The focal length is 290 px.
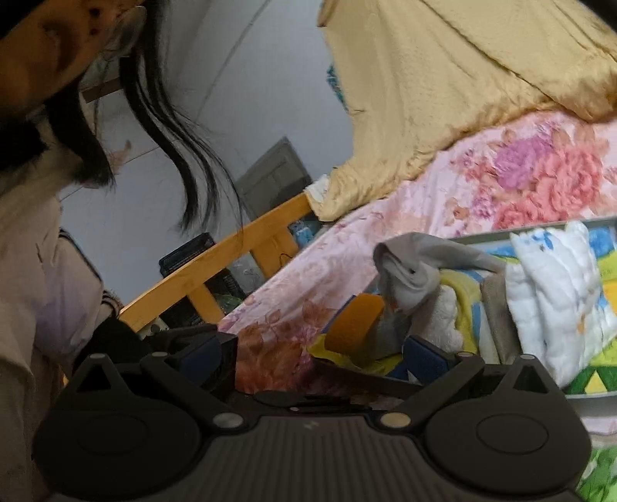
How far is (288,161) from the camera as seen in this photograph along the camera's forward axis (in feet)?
5.61

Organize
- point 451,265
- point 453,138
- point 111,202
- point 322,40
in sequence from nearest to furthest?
point 451,265, point 453,138, point 322,40, point 111,202

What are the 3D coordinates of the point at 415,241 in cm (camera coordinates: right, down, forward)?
(8.4, -2.1, 22.3)

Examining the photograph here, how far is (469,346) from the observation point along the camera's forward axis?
0.18 meters

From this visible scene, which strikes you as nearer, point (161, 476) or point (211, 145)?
point (161, 476)

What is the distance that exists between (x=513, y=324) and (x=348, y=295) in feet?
0.91

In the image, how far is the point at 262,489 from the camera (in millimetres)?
36

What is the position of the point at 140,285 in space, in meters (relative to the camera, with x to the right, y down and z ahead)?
(-1.469, 0.145, 2.134)

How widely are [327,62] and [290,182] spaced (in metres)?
0.85

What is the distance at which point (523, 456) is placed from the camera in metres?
0.04

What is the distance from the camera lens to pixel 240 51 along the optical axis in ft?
4.55

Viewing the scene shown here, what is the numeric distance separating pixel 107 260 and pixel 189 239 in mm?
786

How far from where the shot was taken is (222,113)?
1877 millimetres

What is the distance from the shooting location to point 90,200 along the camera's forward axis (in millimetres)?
1930

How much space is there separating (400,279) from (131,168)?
2.74 meters

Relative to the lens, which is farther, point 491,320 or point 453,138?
point 453,138

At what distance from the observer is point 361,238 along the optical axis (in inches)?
19.62

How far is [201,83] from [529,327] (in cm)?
247.6

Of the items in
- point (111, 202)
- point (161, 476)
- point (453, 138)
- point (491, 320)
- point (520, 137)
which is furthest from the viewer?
point (111, 202)

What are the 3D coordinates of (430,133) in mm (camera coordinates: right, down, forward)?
(294, -335, 614)

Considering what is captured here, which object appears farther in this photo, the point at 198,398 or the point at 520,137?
the point at 520,137

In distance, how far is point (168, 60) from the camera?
5.729 feet

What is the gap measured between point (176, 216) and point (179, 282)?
202.6cm
